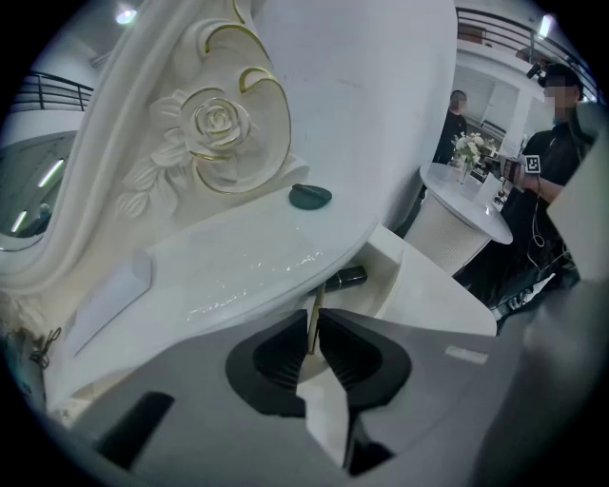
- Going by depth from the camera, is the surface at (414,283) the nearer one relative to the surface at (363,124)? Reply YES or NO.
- YES.
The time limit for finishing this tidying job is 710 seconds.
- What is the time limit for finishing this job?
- 710 seconds
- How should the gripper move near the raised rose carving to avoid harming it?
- Move slowly and keep the jaws clear of the carved petals and gold trim.
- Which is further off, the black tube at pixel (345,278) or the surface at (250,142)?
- The black tube at pixel (345,278).
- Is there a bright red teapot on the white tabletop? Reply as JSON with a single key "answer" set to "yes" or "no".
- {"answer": "no"}
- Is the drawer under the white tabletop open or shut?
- Open
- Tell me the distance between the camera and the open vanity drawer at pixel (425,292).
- 17.9 cm.
